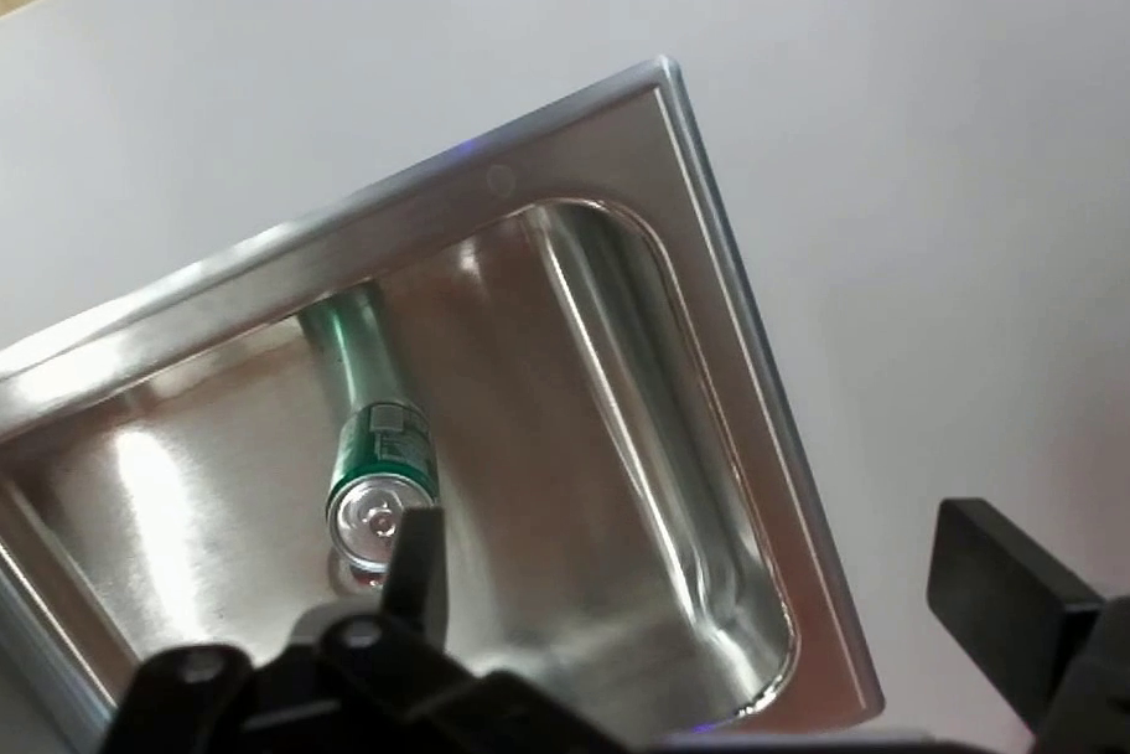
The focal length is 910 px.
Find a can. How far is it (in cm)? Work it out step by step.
Pixel: (387, 469)
Endpoints: (332, 476), (438, 497)
Size in the image = √((438 - 332)² + (497 - 476)²) = 108 px
Actual size ≈ 5.2 cm
Depth = focal length × actual size / size in the image = 910 × 5.2 / 108 = 43.8 cm
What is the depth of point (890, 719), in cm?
52.1
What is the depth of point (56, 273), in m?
0.380
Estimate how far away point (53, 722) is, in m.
0.521
